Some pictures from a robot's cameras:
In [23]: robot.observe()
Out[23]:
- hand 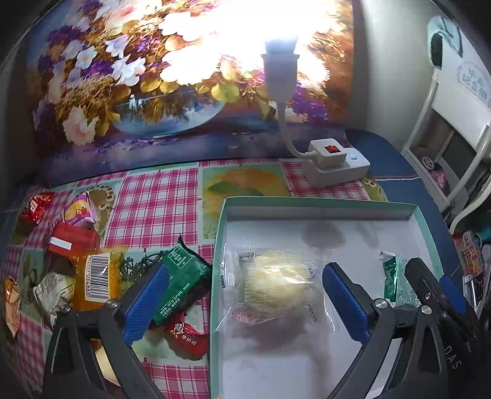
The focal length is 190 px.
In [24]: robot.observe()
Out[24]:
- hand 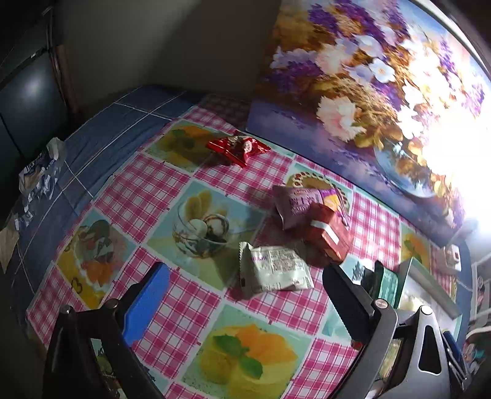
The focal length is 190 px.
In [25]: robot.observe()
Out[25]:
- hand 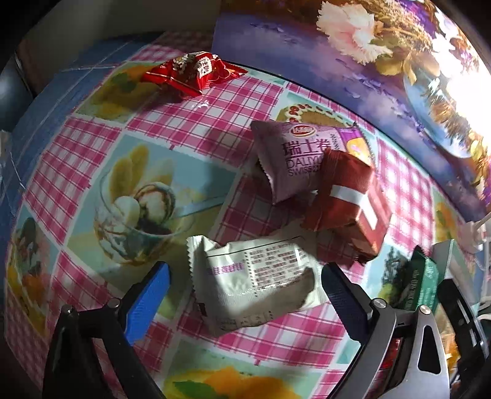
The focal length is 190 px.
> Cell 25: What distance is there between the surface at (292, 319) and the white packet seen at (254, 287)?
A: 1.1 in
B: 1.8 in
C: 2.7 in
B
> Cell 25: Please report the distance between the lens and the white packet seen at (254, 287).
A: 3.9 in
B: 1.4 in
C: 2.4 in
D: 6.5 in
A
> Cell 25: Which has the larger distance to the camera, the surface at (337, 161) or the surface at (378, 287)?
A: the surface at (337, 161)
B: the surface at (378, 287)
B
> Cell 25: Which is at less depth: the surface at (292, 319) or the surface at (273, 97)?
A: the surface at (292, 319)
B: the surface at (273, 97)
A
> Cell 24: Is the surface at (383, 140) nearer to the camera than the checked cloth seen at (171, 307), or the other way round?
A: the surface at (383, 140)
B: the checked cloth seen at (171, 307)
B
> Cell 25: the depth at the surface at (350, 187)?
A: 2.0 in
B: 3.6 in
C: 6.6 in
B
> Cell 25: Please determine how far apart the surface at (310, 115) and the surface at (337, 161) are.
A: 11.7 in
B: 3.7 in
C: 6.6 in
B
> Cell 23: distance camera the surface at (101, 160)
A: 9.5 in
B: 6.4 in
A
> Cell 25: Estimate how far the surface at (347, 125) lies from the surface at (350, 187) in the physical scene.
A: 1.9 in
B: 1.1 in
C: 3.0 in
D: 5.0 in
D
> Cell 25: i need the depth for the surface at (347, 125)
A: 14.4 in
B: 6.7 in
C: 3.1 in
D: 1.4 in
B
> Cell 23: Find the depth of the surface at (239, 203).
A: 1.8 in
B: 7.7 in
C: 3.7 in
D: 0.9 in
B
